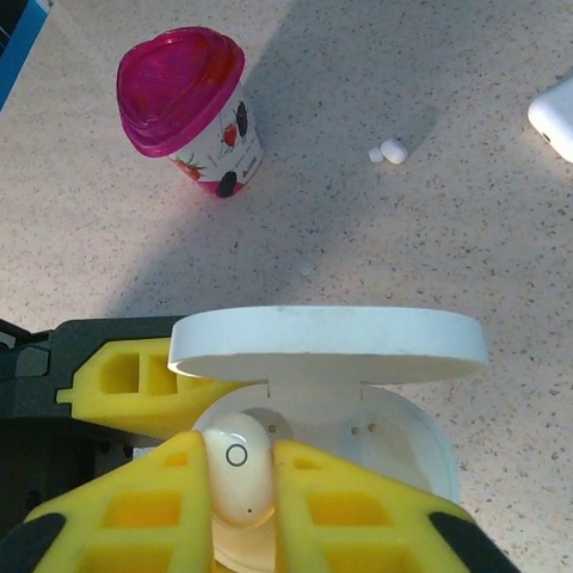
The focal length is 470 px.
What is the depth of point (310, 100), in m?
0.401
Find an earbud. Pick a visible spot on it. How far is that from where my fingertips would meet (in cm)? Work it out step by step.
Where the fingertips would meet: pixel (245, 465), depth ~ 9.3 cm
Earbud: pixel (238, 444), depth ~ 8.7 cm
Forward = object depth - fingertip depth = 8.7 - 9.3 = -0.6 cm
Right of the fingertips ~ -0.1 cm
Down from the fingertips ~ -0.6 cm
Total distance = sqrt(forward**2 + right**2 + down**2) = sqrt((-0.6)**2 + (-0.1)**2 + (-0.6)**2) = 0.9 cm
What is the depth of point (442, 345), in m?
0.074
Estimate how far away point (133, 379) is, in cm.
11.9
